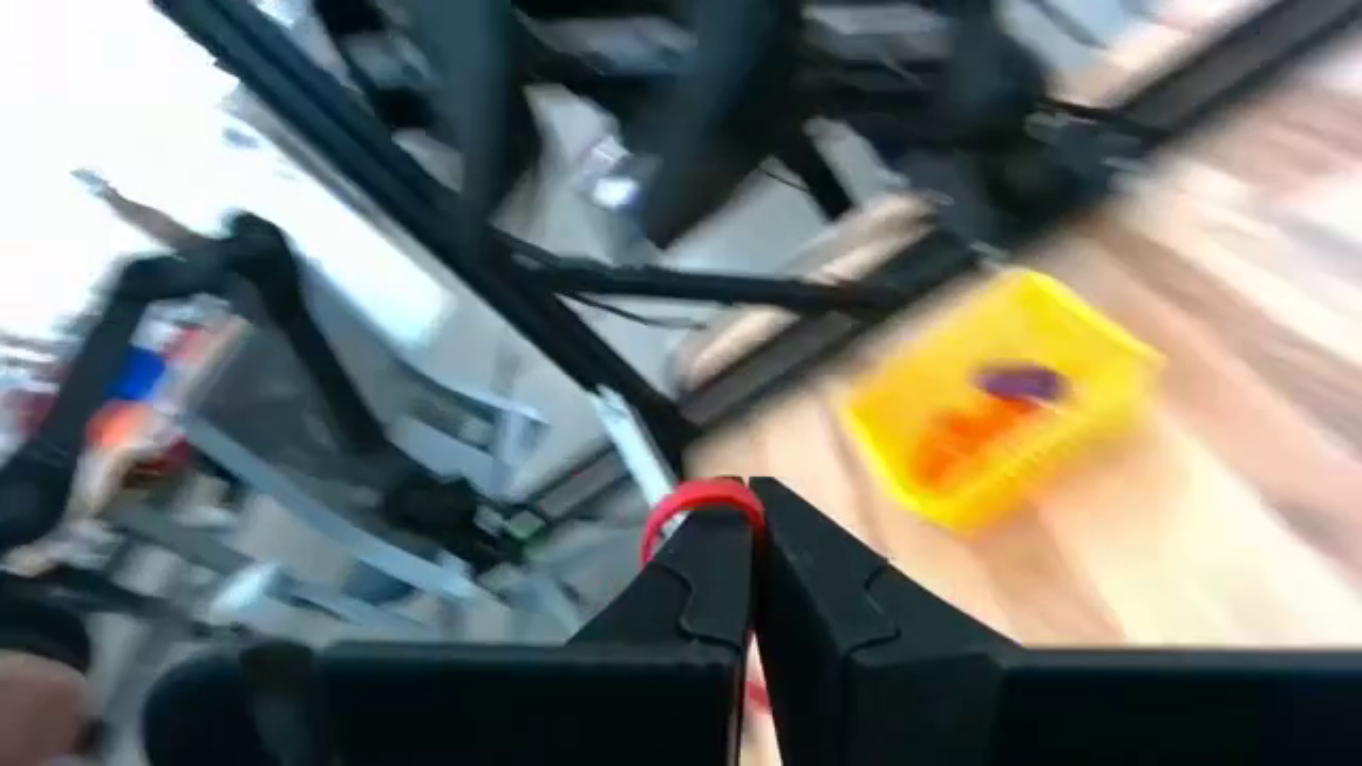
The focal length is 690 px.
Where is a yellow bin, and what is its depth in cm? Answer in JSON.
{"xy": [1024, 322], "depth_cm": 46.2}
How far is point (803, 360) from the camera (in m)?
0.603
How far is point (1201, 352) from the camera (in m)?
0.399
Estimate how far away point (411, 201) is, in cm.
47.9
